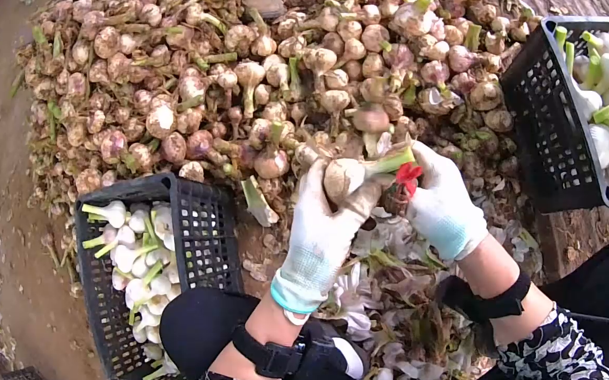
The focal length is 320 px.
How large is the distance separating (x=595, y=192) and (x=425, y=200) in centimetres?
29.2

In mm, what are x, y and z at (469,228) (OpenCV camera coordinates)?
(142, 33, 251)

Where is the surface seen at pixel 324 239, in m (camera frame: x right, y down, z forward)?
(0.017, 0.042, 0.273)

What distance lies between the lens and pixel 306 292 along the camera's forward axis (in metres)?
0.273

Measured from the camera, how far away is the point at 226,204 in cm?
69.2

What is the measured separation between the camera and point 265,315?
10.75 inches

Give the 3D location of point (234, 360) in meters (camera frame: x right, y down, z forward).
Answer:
(-0.073, 0.162, 0.274)

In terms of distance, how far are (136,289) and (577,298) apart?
74.9 centimetres

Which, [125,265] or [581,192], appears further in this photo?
[125,265]

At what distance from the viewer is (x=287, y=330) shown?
274 millimetres

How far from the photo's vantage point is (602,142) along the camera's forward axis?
0.291 meters

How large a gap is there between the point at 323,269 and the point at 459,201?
0.134m

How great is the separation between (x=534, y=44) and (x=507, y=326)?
42.3 centimetres

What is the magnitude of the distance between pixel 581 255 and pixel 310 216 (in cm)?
57.6

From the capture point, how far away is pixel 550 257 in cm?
49.8

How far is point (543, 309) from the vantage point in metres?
0.230

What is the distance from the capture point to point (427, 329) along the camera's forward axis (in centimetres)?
55.1

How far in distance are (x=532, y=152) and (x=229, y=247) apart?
648 mm

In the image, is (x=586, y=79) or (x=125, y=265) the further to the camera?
(x=125, y=265)

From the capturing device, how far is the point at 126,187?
1.789 ft
